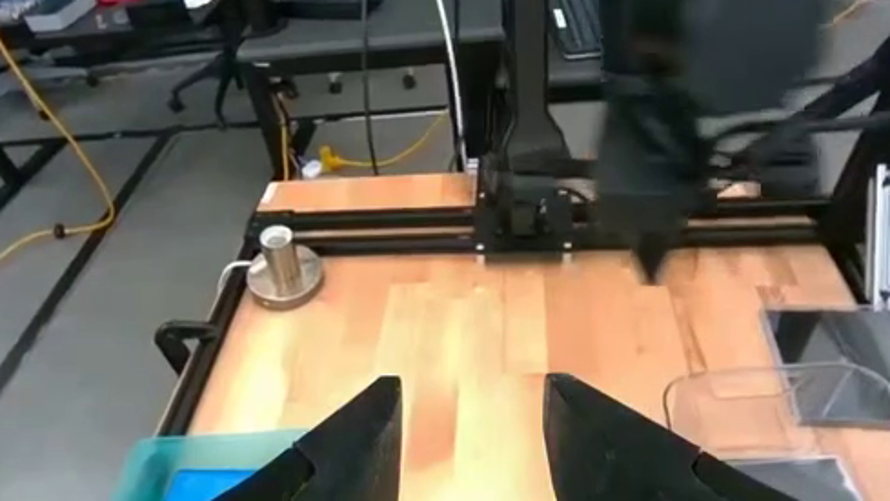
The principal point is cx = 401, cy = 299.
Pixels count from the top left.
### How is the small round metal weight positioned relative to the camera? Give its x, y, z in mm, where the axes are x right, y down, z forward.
(-149, -34, 747)

